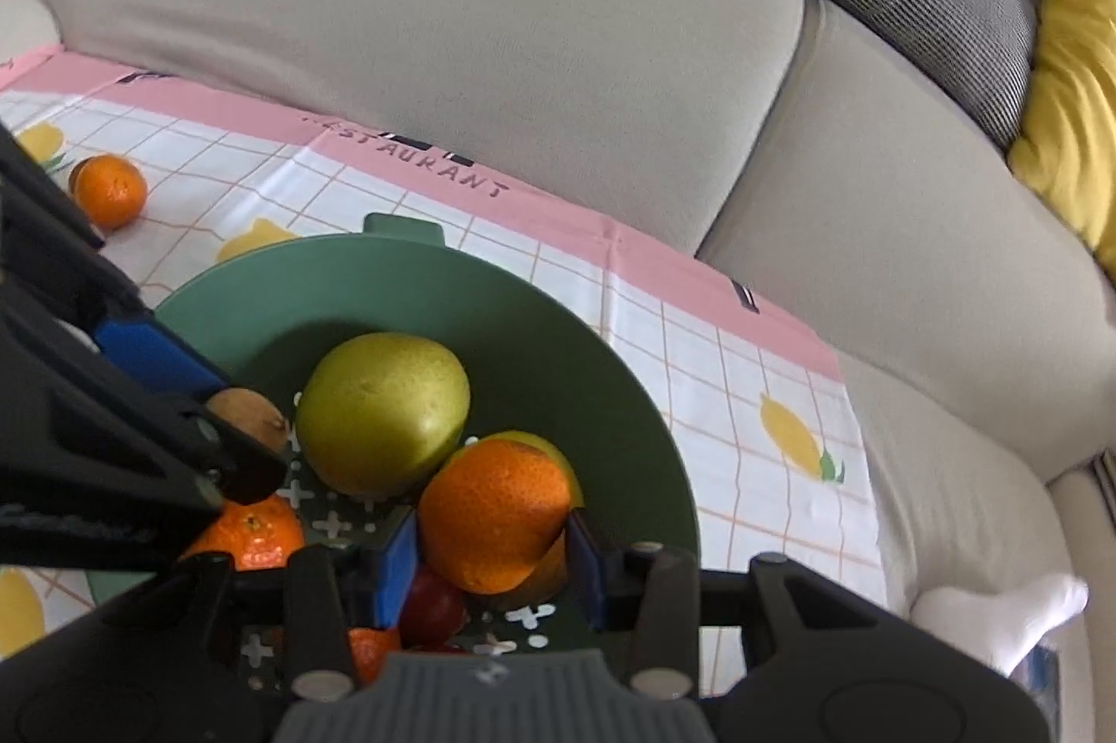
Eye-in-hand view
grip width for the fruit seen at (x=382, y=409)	6.2 centimetres
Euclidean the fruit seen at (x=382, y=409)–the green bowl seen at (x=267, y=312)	6.1 centimetres
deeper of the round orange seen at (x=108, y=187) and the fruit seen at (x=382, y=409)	The round orange
